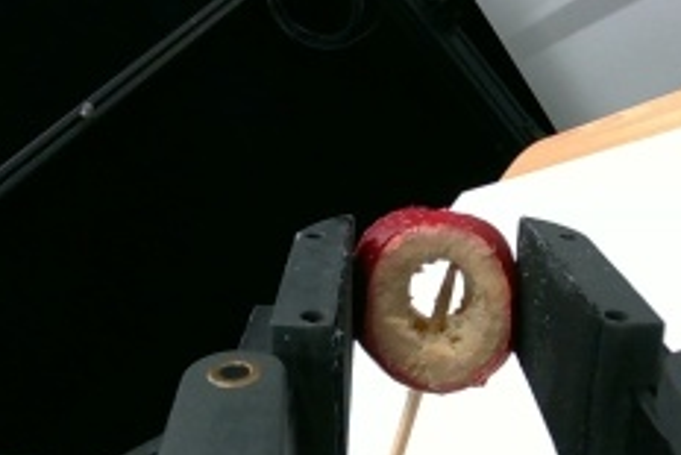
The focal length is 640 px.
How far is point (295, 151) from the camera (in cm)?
140.0
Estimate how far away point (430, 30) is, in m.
1.442
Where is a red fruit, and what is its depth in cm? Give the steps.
Location: (438, 350)
Edge pixels: (435, 209), (435, 391)
Size in pixels = 391 - 209 = 182 px
Physical size ≈ 2.8 cm
Depth = focal length × physical size / size in pixels = 640 × 2.8 / 182 = 9.8 cm
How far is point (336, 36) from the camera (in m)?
1.477
